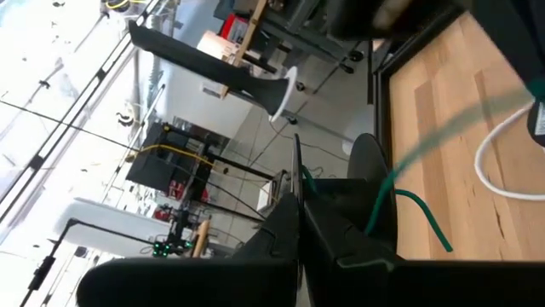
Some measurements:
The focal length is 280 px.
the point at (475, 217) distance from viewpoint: 27 cm.
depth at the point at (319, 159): 240 cm.
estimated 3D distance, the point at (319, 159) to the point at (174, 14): 388 cm.
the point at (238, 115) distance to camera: 558 cm.
